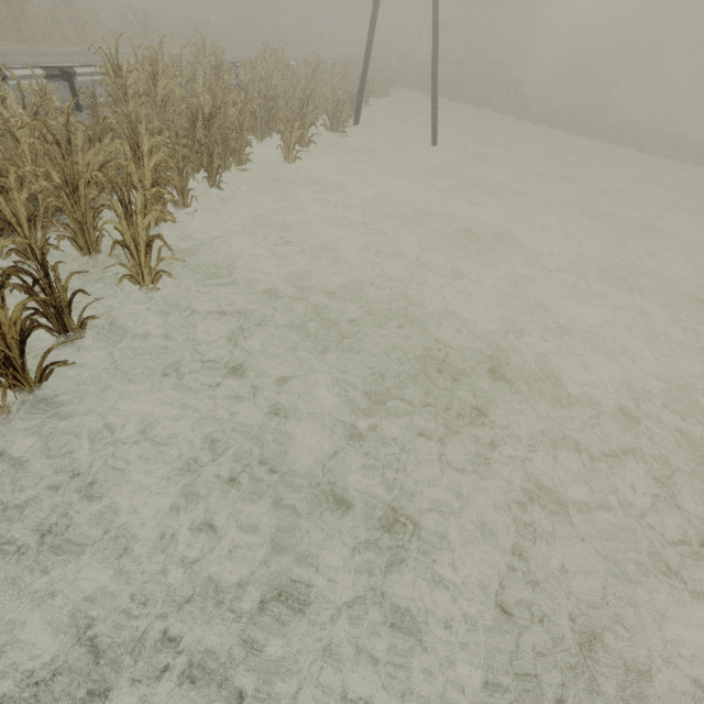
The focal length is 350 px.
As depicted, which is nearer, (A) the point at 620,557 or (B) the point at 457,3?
(A) the point at 620,557

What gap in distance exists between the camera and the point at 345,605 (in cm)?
281

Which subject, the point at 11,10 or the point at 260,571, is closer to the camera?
the point at 260,571

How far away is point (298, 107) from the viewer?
11148mm

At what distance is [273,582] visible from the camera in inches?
112

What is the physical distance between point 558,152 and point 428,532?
98.0 feet

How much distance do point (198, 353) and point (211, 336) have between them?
1.22ft

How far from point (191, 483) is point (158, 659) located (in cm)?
126

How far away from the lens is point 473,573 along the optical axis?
3.18 m

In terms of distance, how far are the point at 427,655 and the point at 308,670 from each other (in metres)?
0.90

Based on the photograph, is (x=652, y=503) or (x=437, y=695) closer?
(x=437, y=695)

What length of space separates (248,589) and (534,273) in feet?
28.0

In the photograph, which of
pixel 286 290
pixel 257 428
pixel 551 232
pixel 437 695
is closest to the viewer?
pixel 437 695

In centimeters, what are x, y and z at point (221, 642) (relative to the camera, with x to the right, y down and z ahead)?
(-93, 207, 251)

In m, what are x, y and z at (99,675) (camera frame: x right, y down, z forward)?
(-1.63, 2.09, 2.28)

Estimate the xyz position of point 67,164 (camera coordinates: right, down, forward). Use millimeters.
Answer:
(-3935, -2595, 4871)

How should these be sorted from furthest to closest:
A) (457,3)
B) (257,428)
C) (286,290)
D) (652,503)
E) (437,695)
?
(457,3) > (286,290) > (652,503) > (257,428) > (437,695)

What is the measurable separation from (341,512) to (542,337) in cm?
500

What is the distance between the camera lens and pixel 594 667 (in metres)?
2.82

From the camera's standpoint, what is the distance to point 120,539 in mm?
2852

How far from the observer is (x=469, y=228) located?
994cm
